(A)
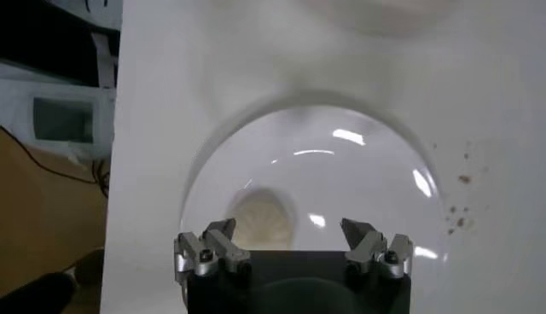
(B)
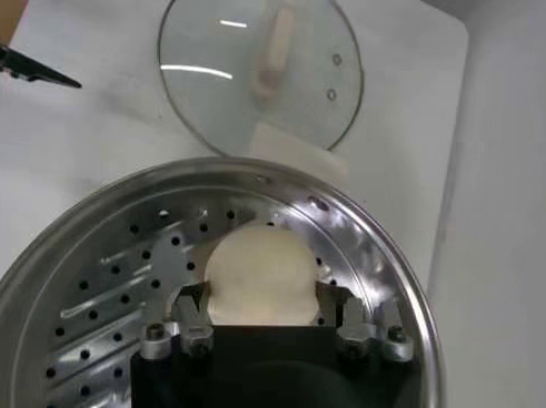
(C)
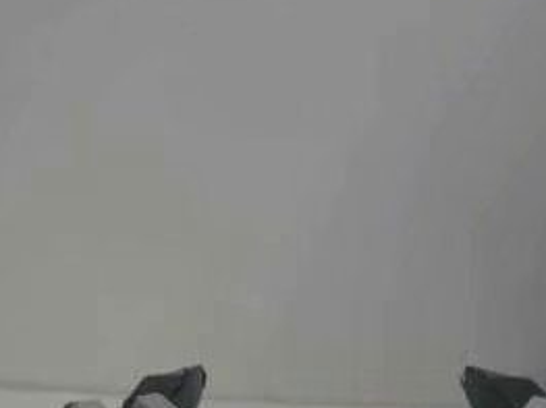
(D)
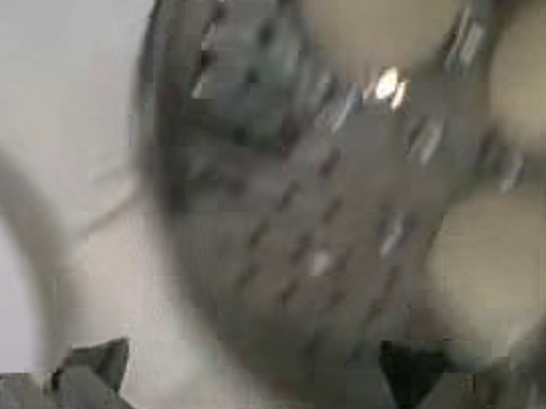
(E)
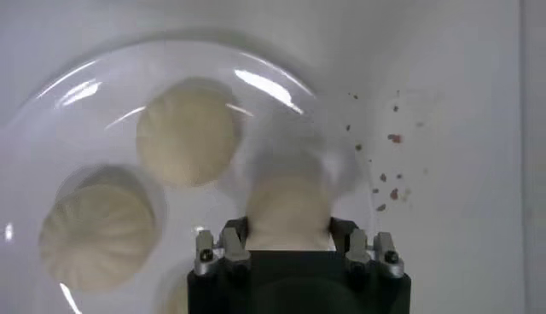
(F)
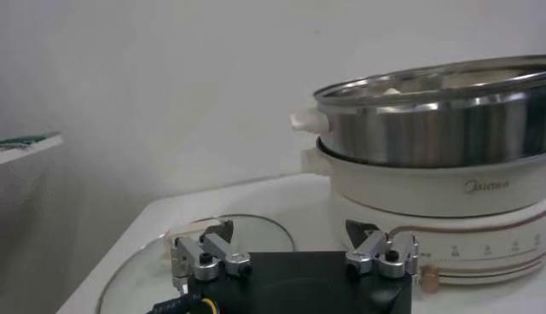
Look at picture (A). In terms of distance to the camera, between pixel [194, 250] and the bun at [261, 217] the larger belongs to the bun at [261, 217].
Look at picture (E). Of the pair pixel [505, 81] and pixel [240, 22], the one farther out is pixel [505, 81].
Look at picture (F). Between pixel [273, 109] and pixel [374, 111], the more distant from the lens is pixel [273, 109].
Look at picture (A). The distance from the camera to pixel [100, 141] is 85.1 centimeters.
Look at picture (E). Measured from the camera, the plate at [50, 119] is 21.6 centimeters away.
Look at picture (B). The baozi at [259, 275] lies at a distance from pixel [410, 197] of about 37.3 centimeters.
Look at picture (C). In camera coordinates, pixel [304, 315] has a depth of 65.2 centimeters.
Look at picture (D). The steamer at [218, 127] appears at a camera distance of 32.1 centimeters.
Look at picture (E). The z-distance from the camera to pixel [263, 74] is 24.3 centimeters.
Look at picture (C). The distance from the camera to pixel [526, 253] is 65.3 centimeters.
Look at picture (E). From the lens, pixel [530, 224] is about 31.0 centimeters away.
